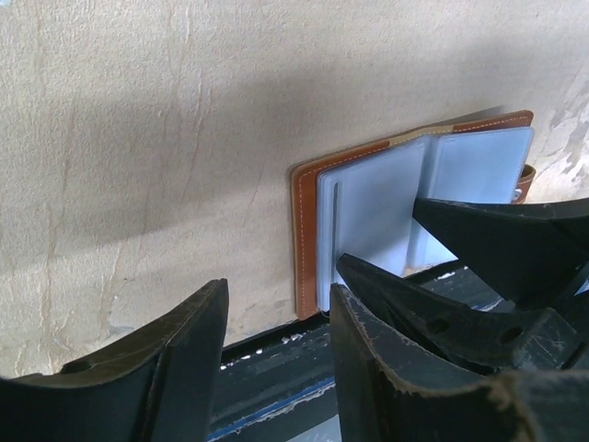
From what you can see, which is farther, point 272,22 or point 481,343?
point 272,22

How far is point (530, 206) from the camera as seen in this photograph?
18.7 centimetres

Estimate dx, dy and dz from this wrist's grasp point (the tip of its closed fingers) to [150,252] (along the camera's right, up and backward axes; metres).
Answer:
(-0.055, 0.012, -0.022)

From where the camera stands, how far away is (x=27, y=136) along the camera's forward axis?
0.126 metres

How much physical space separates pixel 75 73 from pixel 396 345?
12.4 centimetres

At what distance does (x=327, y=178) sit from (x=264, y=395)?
159mm

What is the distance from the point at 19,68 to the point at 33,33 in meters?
0.011

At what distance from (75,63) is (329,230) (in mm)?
130

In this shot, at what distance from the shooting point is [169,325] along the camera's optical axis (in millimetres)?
97

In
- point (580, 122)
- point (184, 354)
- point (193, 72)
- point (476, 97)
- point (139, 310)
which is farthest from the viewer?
point (580, 122)

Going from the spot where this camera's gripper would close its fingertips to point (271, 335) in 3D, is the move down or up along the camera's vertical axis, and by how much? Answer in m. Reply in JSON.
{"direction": "down", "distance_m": 0.044}

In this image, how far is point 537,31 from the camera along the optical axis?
0.224 m

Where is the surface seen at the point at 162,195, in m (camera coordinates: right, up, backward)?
(-0.053, 0.010, -0.160)

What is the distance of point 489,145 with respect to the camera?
0.222m

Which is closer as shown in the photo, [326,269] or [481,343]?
[481,343]

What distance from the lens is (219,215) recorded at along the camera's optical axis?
7.01 inches

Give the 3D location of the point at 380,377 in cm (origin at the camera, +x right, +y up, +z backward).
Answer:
(1.5, -2.6, -6.6)

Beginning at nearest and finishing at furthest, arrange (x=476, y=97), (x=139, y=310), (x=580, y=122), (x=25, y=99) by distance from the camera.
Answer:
(x=25, y=99), (x=139, y=310), (x=476, y=97), (x=580, y=122)

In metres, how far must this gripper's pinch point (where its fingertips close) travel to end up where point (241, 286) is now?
0.063

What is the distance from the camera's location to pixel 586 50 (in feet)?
0.845

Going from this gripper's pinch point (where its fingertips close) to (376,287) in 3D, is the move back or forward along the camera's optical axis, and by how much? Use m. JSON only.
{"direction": "forward", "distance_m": 0.034}

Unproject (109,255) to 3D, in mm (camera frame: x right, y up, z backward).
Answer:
(-75, -14, -161)

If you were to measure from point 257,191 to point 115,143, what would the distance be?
0.064m

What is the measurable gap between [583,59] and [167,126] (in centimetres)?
27.7

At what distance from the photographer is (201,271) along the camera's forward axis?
18.9cm

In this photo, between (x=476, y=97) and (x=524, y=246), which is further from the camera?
(x=476, y=97)

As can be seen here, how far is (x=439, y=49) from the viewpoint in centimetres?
19.4
